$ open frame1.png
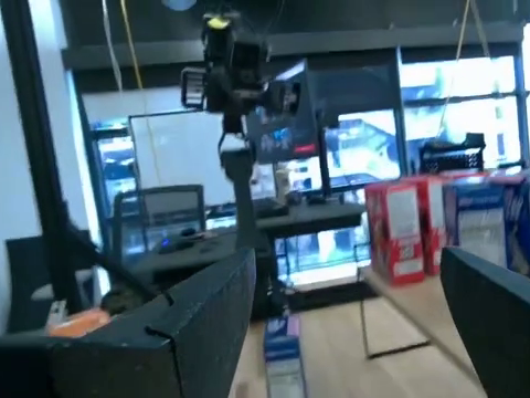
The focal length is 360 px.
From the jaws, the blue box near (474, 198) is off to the right as seen in the photo.
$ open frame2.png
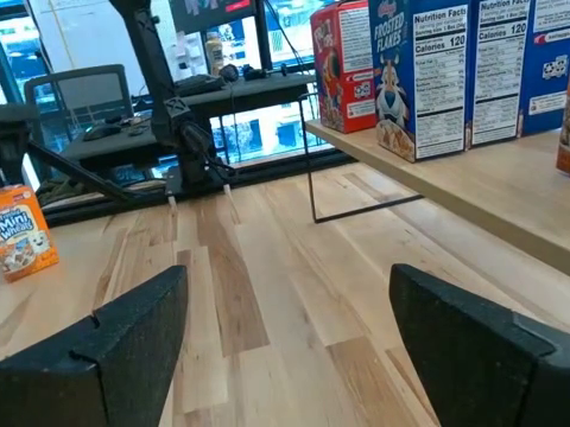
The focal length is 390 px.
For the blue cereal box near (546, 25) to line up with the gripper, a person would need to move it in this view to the left.
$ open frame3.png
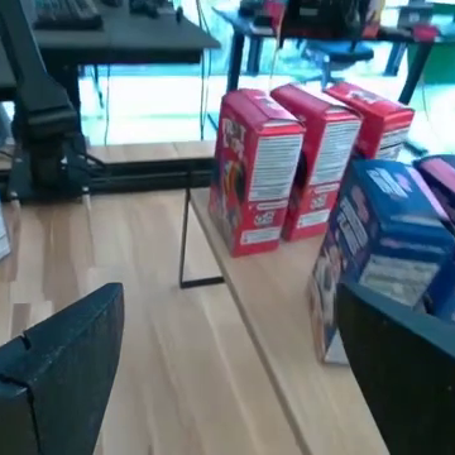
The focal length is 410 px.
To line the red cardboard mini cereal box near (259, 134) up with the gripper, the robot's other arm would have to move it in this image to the left.
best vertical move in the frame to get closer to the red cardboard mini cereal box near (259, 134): up
